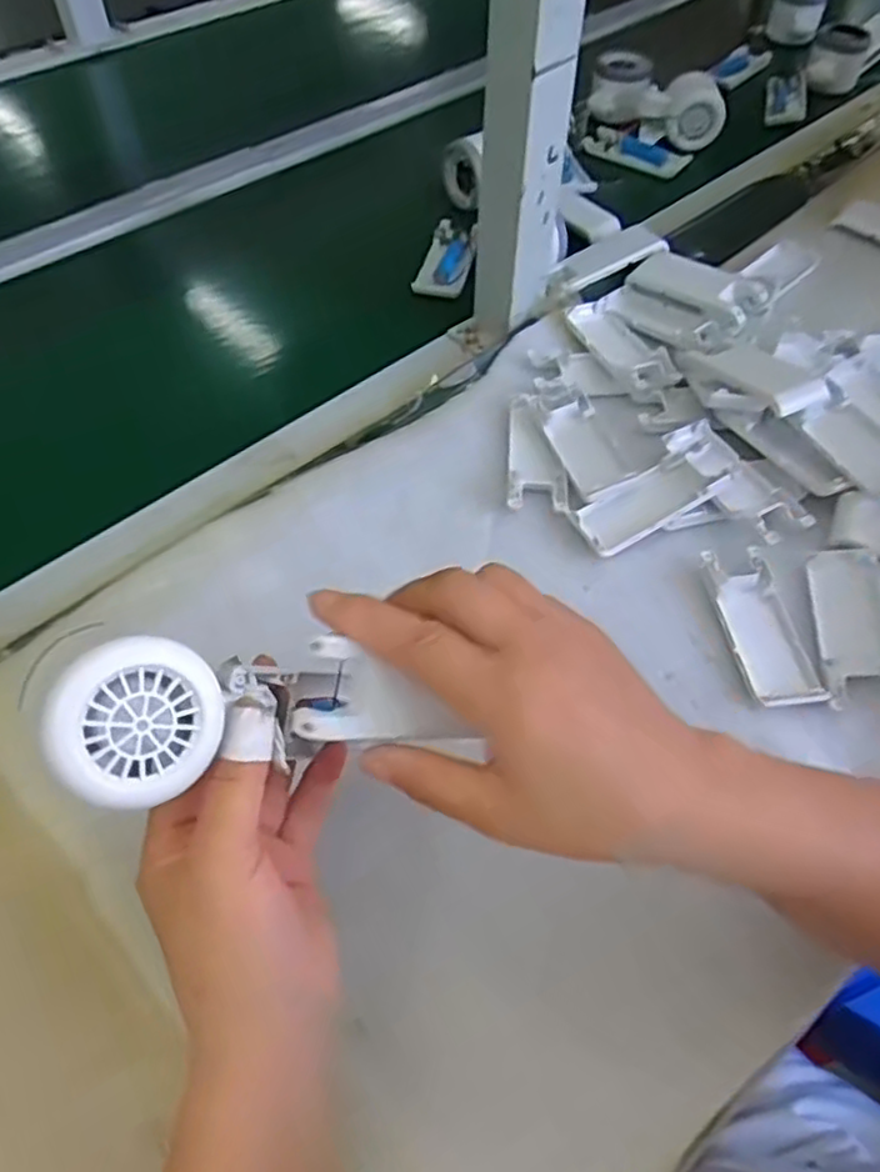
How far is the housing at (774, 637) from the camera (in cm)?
45.6
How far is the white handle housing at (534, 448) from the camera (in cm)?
52.9
